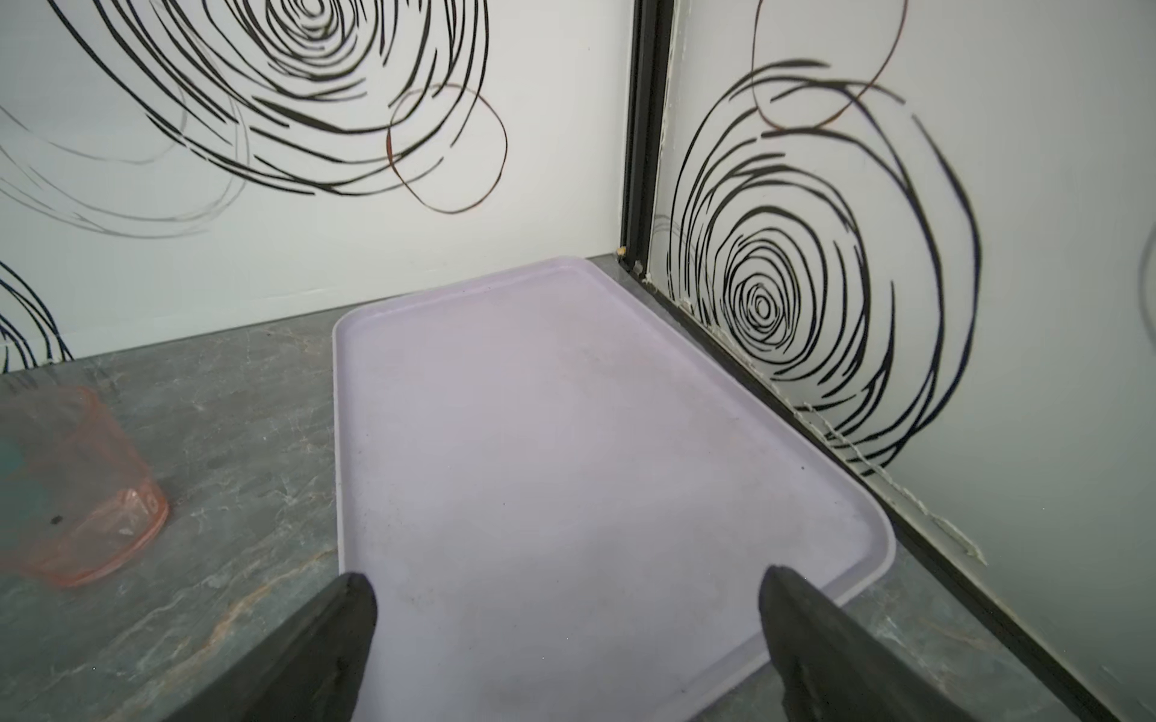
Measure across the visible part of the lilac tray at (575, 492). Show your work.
Actual span ≈ 31.0 cm
Edge pixels: (336, 495), (858, 484)
Span in the image = √((858 - 336)² + (495 - 484)²) = 522 px
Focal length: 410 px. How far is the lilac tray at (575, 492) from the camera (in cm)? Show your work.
Depth = focal length · actual span / span in the image = 410 · 31.0 / 522 = 24.3 cm
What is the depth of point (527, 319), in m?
0.40
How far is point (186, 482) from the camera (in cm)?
26.7
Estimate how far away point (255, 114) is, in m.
0.36
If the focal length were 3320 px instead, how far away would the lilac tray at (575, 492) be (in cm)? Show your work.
Depth = focal length · actual span / span in the image = 3320 · 31.0 / 522 = 197.2 cm
